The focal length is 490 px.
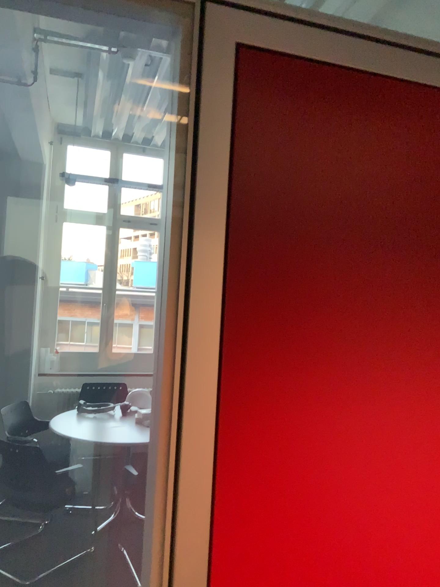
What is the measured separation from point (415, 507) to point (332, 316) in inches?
13.9

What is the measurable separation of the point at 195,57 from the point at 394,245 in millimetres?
428

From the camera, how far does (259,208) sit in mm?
730

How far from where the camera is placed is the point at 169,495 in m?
0.69

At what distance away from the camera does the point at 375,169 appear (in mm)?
790

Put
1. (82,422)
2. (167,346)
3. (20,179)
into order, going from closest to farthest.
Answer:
1. (167,346)
2. (82,422)
3. (20,179)

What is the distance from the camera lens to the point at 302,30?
2.49 feet

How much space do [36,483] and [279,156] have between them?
3061 millimetres

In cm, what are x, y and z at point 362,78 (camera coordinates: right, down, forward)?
(23, -34, 79)

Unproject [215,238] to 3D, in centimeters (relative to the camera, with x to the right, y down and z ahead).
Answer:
(-1, -7, 70)

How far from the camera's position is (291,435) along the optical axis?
0.74 metres

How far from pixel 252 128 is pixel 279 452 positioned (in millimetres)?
488

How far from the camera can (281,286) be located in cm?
74

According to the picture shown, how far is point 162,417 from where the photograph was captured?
699 mm

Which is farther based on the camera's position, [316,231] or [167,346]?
[316,231]

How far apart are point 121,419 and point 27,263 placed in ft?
6.53

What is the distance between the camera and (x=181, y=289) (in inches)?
27.3

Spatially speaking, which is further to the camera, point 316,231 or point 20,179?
point 20,179

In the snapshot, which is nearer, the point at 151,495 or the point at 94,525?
the point at 151,495

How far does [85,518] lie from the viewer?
3646mm

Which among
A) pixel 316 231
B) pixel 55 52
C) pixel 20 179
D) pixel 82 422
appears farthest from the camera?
pixel 20 179

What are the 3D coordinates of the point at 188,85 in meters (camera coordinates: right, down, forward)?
(-0.05, -0.29, 0.70)

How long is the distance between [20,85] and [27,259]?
217 centimetres
